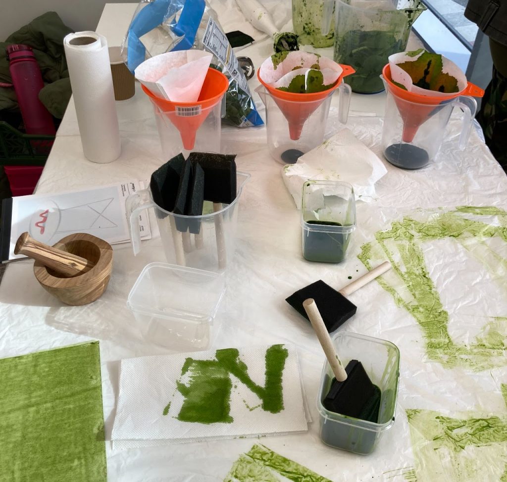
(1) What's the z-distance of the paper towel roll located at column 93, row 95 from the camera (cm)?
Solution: approx. 118.8 centimeters
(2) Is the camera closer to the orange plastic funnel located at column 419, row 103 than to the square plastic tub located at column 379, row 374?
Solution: no
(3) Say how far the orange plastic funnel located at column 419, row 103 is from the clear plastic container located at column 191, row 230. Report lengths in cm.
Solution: approx. 41.8 centimeters
